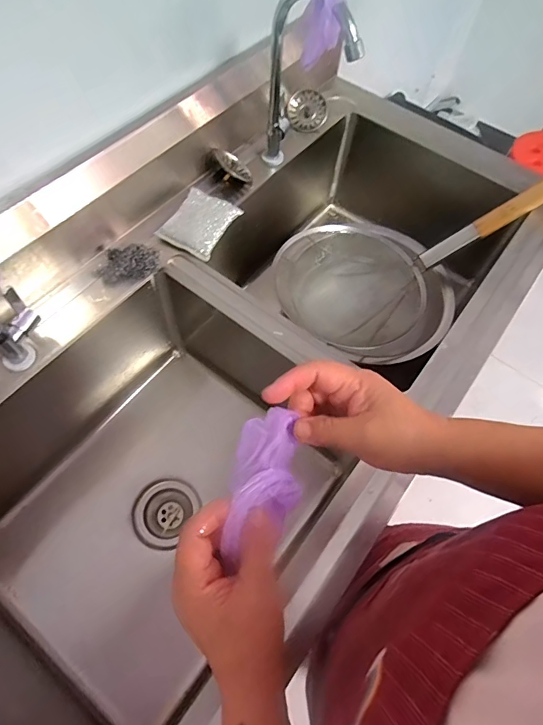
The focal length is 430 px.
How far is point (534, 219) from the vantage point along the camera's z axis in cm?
85.1

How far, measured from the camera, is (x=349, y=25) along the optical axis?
0.550 metres

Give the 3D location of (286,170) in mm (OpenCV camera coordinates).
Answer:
(35, -455, 1027)

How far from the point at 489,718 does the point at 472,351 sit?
0.548 m

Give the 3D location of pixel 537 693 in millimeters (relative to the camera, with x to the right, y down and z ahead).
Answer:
(100, 125, 163)

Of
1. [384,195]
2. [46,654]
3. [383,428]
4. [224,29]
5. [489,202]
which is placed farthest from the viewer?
[384,195]

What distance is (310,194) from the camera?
108.4cm

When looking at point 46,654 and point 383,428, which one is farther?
point 46,654

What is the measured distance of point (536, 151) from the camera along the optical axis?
5.053ft

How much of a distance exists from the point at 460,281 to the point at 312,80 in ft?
1.813

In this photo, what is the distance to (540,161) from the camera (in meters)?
1.532

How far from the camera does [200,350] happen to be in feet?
2.798

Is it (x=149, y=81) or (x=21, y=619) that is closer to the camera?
(x=21, y=619)

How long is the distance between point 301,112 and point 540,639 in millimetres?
923

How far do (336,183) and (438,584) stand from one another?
3.208 feet

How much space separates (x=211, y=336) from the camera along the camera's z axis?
2.664ft

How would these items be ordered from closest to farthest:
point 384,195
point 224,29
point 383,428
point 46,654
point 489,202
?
point 383,428
point 46,654
point 224,29
point 489,202
point 384,195

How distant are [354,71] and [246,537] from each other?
240.2 centimetres

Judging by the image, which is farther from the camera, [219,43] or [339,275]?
[339,275]

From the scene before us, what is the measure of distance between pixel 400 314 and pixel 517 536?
69.8 centimetres

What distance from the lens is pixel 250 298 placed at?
2.152 ft

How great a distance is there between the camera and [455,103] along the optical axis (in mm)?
1953

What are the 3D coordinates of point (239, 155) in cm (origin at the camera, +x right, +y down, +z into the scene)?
(-6.0, -38.4, 80.2)
